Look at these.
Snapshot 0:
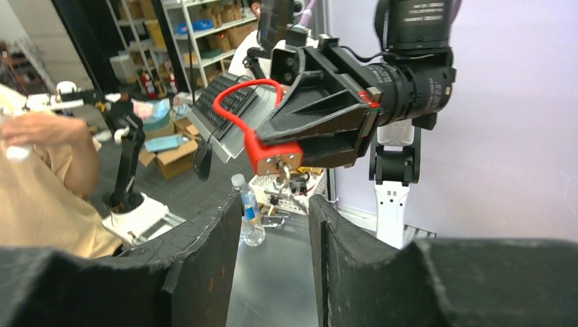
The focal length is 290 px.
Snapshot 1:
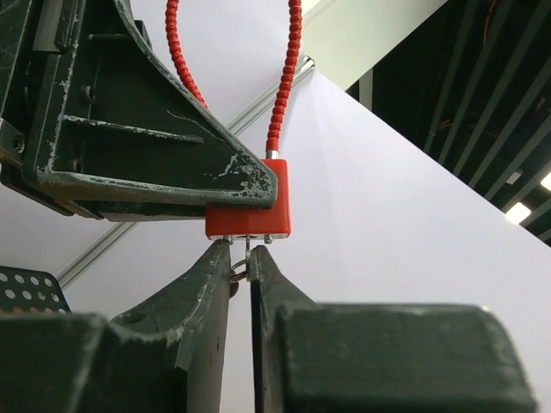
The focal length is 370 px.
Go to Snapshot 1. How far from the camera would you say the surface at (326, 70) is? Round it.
Approximately 154 cm.
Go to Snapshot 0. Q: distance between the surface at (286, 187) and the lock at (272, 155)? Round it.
Approximately 82 cm.
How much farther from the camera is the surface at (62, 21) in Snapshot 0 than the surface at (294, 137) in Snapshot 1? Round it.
274 cm.
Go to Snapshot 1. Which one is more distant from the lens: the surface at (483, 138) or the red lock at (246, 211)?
The surface at (483, 138).
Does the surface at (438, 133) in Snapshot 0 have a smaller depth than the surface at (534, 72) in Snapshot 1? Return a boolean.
True
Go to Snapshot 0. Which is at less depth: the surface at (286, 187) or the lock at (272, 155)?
The lock at (272, 155).
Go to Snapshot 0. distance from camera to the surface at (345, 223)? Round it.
Approximately 10 cm.
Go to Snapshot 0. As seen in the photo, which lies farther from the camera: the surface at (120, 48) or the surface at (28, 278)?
The surface at (120, 48).
